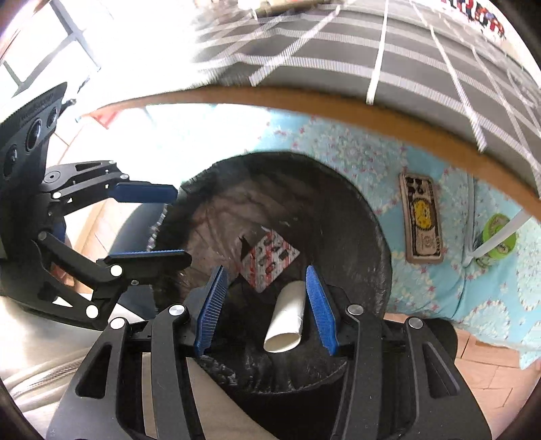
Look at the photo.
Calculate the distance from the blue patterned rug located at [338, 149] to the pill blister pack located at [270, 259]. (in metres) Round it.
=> 0.23m
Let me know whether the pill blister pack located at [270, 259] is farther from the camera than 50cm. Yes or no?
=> no
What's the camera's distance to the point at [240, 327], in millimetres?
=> 257mm
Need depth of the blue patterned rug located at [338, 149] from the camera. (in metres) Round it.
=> 0.35m
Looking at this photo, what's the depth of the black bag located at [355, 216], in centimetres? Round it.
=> 16cm
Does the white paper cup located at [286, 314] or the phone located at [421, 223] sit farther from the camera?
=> the phone
